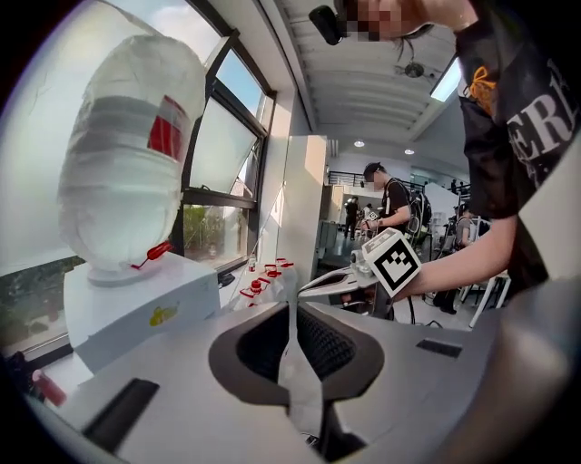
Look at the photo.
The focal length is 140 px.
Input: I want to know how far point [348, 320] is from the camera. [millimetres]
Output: 69
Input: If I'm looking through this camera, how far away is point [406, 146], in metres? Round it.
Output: 1.81
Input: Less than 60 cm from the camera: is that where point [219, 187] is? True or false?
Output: false
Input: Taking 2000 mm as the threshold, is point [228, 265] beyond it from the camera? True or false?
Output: false
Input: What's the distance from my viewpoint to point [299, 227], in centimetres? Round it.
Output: 139
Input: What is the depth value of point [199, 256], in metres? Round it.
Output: 1.08
